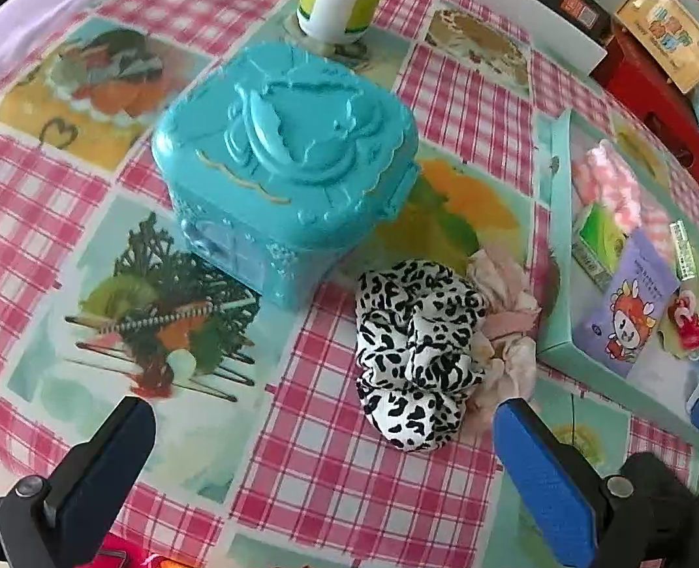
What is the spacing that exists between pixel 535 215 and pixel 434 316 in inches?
5.84

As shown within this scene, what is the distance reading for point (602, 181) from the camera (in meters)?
0.25

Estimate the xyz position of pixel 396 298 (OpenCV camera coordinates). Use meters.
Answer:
(0.020, 0.006, 0.173)

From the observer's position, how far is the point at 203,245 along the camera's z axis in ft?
0.51

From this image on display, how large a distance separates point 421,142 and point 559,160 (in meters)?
0.12

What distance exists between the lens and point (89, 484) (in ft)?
0.20

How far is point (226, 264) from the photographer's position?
6.68 inches

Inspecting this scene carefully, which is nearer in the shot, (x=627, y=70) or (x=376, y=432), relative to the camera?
(x=376, y=432)

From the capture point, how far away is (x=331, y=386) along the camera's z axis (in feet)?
0.59

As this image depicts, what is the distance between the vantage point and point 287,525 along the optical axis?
0.480 feet

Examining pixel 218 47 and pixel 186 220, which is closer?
pixel 186 220

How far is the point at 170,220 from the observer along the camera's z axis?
0.19 meters

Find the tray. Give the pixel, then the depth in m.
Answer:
(561, 230), 0.235 m

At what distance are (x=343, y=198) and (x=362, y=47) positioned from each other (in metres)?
0.23

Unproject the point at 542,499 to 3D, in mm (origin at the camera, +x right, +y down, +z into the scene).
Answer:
(47, 51, 78)

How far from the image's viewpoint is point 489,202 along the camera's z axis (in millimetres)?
251

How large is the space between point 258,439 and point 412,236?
0.14 metres

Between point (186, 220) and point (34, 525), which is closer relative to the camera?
point (34, 525)
